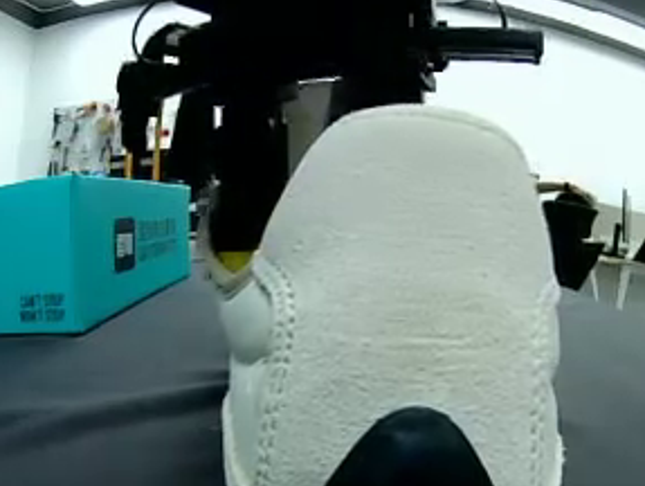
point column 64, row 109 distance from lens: 326 centimetres
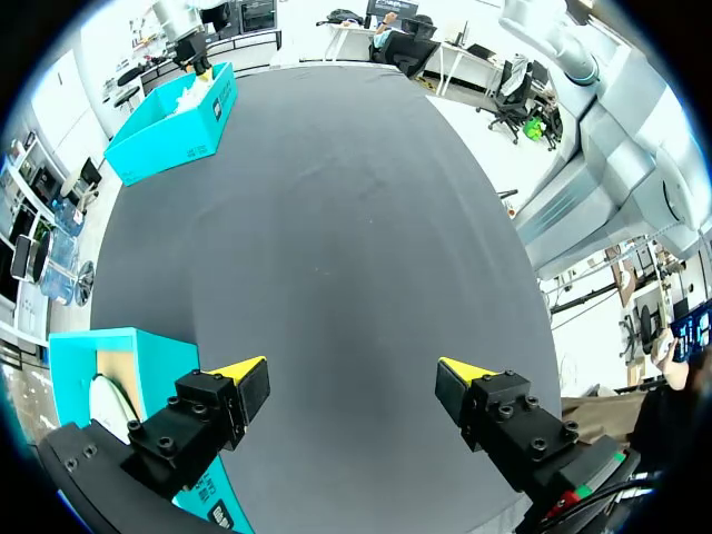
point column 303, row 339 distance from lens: 31 centimetres
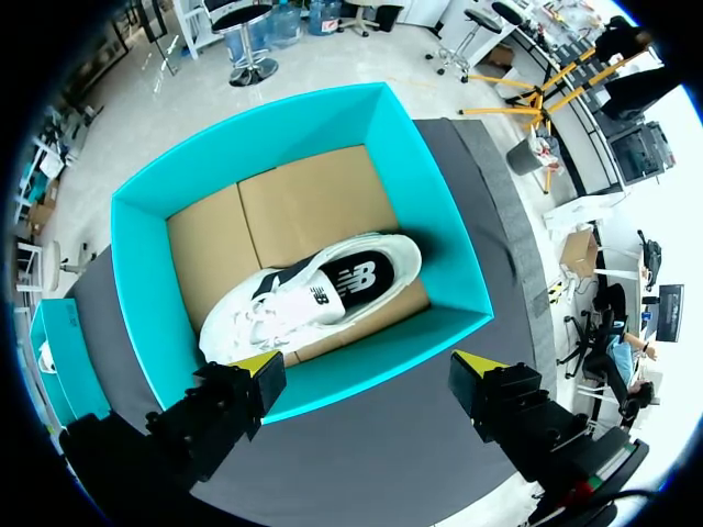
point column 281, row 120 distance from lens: 21 centimetres
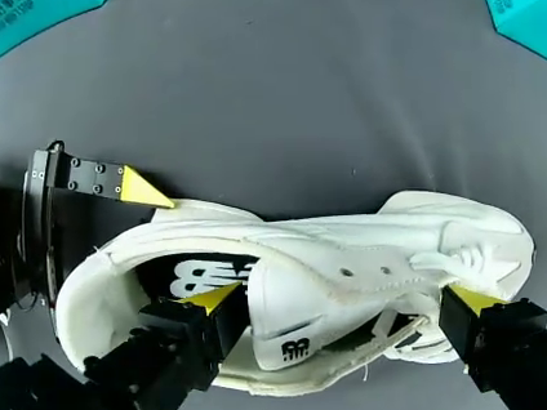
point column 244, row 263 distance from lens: 14 centimetres
